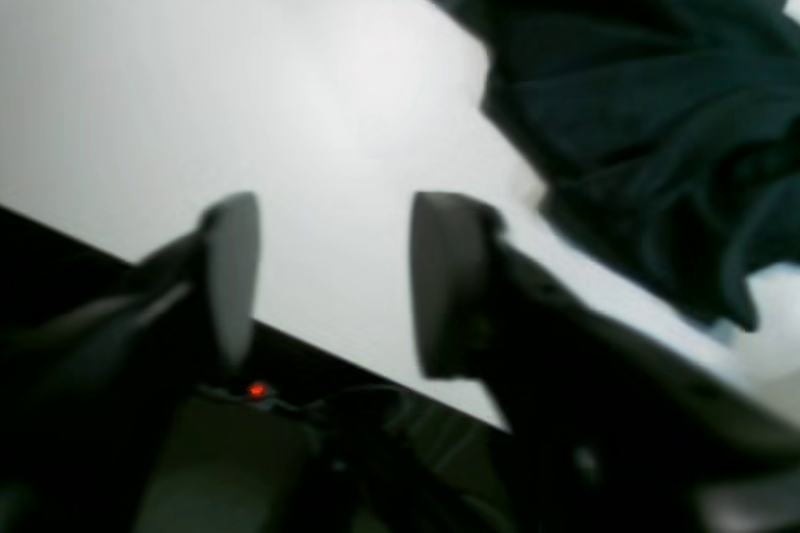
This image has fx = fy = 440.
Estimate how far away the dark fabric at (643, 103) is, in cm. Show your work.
Physical span ~ 14.8 cm
Edge pixels: (537, 166), (788, 18)
Span in the image = sqrt((788 - 537)**2 + (166 - 18)**2) = 291 px
Distance from the camera = focal length * physical span / span in the image = 440 * 14.8 / 291 = 22.4 cm
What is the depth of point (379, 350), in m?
0.201
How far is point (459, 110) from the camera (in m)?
0.224
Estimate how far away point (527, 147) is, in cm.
22.8
